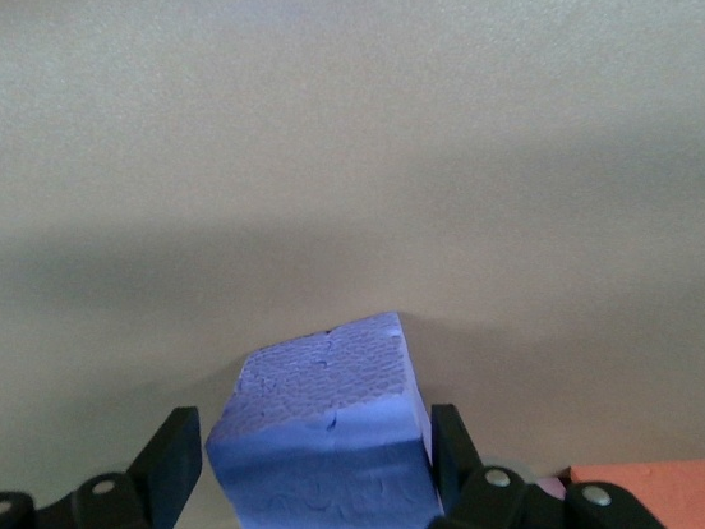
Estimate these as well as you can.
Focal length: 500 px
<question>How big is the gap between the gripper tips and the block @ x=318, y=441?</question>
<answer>28 mm</answer>
